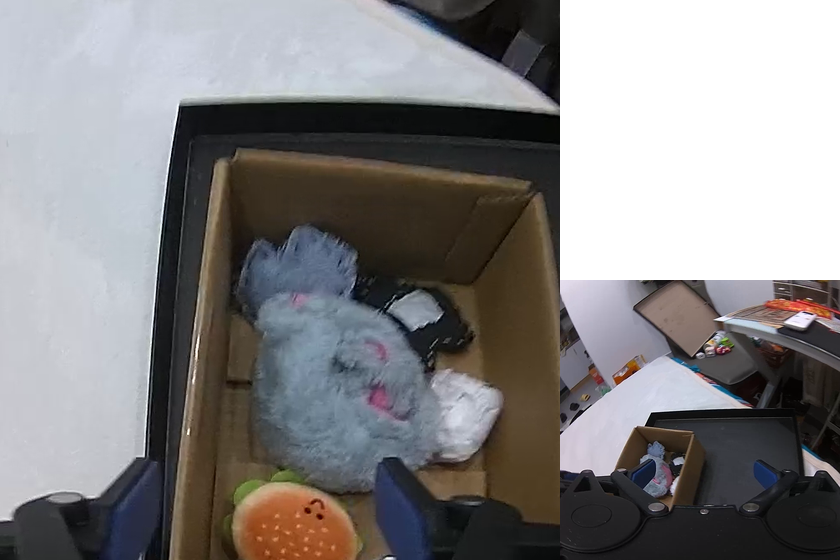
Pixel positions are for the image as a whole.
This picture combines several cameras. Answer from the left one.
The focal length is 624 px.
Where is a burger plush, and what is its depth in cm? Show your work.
Pixel: (292, 539)
Opposite edges: (228, 525), (361, 550)
Apparent size = sqrt((361 - 228)^2 + (550 - 525)^2) = 135 px
Real size: about 6.1 cm
Distance = focal length * real size / apparent size = 624 * 6.1 / 135 = 28.2 cm
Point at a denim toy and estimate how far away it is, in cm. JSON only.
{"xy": [297, 264], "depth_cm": 31.1}
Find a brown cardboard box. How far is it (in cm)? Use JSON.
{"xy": [551, 351], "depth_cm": 25.0}
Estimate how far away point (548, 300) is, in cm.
25.8
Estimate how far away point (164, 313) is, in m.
0.340
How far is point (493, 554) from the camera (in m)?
0.081
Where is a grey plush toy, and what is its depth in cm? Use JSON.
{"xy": [333, 393], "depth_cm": 26.1}
